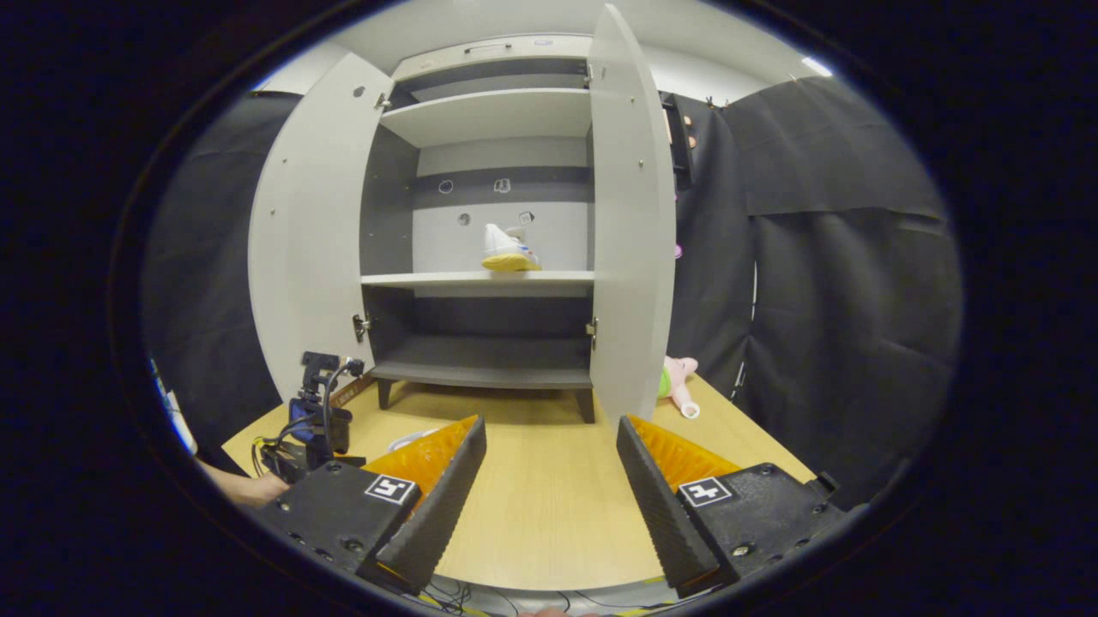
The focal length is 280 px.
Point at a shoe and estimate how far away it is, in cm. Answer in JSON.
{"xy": [508, 251], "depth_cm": 39.4}
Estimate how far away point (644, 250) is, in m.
0.236
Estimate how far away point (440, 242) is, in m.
0.695
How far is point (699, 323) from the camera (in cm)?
99.1
